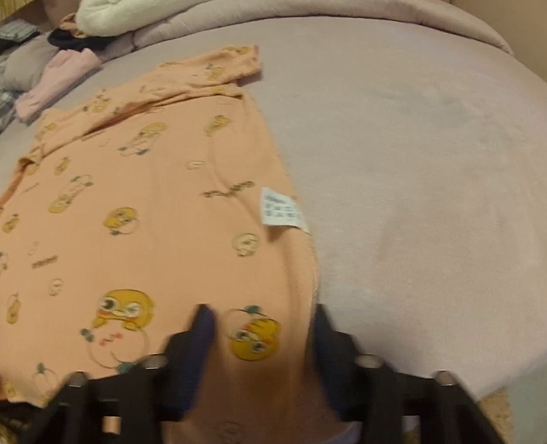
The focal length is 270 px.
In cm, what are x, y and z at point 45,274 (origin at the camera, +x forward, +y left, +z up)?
(13.7, 16.1, -3.4)

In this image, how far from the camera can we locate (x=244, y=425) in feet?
0.280

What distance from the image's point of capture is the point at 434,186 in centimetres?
14.9

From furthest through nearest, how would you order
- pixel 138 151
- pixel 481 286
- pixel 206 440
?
pixel 138 151 > pixel 481 286 > pixel 206 440

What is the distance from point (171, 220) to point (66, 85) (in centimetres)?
62.3

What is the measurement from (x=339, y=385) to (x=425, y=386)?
3.0 cm

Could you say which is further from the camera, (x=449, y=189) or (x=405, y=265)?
(x=449, y=189)

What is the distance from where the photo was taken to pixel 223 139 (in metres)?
0.198

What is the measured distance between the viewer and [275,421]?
0.279 ft

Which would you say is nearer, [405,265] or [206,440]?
[206,440]

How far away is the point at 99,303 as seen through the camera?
4.83 inches

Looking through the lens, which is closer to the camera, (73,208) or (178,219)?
(178,219)

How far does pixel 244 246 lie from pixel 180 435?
9.8cm

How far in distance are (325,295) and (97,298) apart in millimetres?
124

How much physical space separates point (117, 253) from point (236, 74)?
0.221m

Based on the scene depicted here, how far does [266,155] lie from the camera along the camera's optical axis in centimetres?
18.0

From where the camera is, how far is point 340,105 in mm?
218

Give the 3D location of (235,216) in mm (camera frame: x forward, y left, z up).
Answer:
(148, 21, 3)

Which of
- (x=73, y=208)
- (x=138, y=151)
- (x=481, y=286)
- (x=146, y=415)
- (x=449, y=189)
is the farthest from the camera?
(x=138, y=151)

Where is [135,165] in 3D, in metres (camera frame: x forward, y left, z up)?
(0.192, 0.109, 0.047)

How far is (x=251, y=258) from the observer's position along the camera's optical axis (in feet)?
0.428

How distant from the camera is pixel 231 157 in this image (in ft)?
0.599

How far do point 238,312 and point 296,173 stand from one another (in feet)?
0.307
